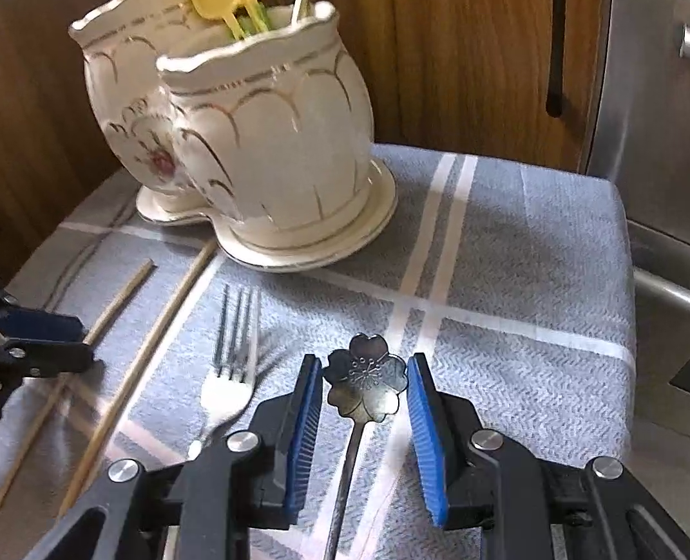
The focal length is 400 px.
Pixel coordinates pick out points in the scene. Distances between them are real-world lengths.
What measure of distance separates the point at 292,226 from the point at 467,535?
5.62 inches

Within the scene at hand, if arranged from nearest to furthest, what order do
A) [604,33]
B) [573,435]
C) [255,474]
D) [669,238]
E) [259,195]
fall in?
[255,474], [573,435], [259,195], [604,33], [669,238]

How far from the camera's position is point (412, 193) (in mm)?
227

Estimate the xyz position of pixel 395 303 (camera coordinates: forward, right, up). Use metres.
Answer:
(0.182, 0.023, -0.011)

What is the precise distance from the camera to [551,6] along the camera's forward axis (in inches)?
8.34

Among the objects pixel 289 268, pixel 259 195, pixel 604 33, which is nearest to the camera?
pixel 259 195

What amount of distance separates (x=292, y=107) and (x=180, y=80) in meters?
0.045

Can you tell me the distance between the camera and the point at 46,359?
15.7 cm

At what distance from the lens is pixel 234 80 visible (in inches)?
4.88

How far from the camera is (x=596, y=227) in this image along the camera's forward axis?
18.8cm

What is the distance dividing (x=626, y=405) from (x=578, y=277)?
0.069 meters

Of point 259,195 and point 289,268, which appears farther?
point 289,268

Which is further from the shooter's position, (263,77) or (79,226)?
(79,226)

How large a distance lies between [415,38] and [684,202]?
0.915 ft

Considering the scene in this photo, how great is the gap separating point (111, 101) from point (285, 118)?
0.108 meters

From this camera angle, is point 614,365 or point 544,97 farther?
point 544,97

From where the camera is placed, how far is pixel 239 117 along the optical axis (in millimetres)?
133

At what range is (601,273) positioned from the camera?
6.61 inches

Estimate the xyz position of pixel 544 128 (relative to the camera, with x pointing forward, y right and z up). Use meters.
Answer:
(0.291, 0.169, 0.130)

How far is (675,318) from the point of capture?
0.311m

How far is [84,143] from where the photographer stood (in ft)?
1.248

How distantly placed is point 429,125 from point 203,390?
1.054ft

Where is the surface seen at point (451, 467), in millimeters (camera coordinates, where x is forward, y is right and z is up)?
(72, 21, -38)
